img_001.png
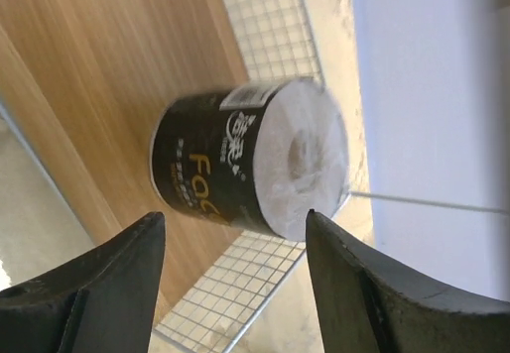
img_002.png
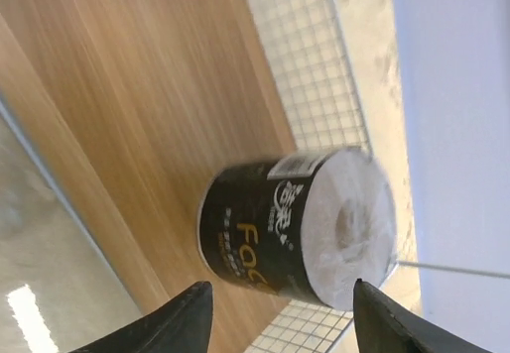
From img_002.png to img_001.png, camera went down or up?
down

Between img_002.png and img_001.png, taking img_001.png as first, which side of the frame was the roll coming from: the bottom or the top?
the top

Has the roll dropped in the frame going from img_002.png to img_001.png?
no

